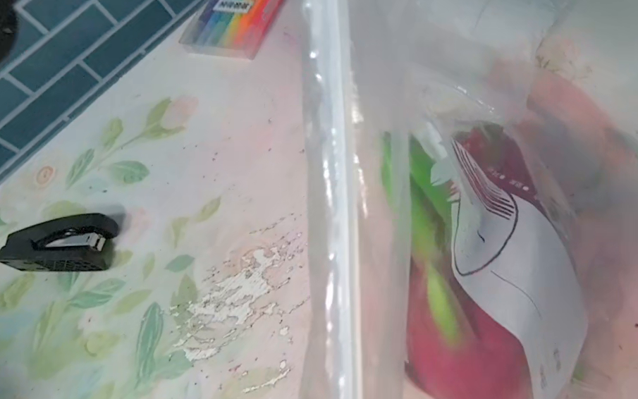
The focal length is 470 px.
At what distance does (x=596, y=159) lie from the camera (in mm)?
376

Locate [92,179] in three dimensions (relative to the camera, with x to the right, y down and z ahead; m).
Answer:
(-0.230, -0.021, 0.591)

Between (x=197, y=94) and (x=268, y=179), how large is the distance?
0.156m

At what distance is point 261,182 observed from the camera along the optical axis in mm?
505

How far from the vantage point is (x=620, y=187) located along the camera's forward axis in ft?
1.175

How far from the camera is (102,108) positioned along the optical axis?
25.15 inches

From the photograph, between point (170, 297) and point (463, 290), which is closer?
point (463, 290)

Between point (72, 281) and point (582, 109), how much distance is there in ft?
1.686

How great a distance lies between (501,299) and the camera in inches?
8.35

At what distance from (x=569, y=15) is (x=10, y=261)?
59.7 cm

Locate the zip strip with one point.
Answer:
[328, 185]

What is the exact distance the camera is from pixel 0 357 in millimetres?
530

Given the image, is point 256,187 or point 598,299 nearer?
point 598,299

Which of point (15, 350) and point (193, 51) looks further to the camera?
point (193, 51)

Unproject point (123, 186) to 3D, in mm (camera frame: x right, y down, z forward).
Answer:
(-194, -14, 570)

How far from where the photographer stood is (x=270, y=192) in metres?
0.494

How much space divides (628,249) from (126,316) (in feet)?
1.460

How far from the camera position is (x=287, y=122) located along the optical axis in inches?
20.74
